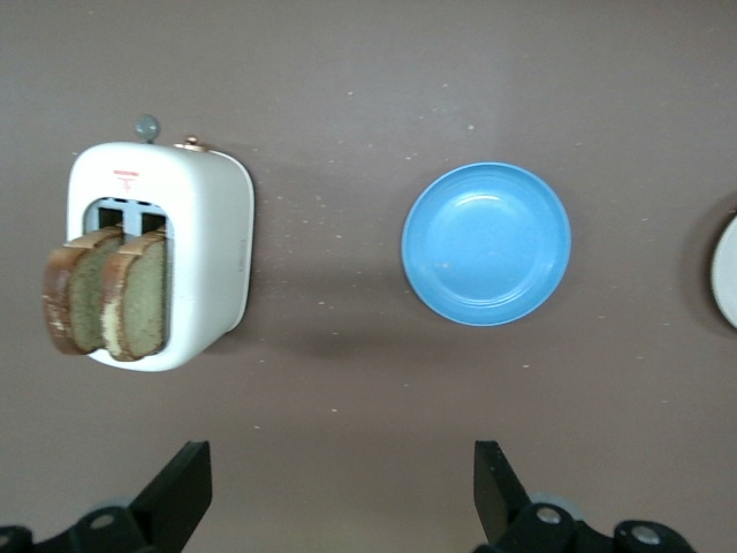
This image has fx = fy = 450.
Question: Rotate the picture 90 degrees anticlockwise: which edge, top or bottom, is the blue plate @ (487, 233) now closer to?
Answer: top

Question: If the camera rolled a full turn around its lens axis, which side of the image would the blue plate @ (487, 233) be on, left or right?
Answer: right

